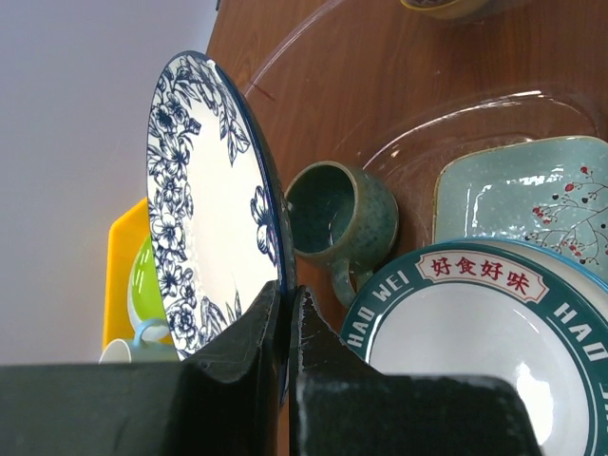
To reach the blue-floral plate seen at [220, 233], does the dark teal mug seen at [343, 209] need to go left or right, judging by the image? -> Left.
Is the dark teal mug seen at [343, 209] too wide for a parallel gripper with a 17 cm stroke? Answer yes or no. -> No.
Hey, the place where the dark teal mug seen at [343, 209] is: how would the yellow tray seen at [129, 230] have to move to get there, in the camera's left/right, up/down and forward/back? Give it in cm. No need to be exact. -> 35 cm to the right / 2 cm up / 24 cm back.
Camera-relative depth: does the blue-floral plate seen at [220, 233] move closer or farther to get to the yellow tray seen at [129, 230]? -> Farther.
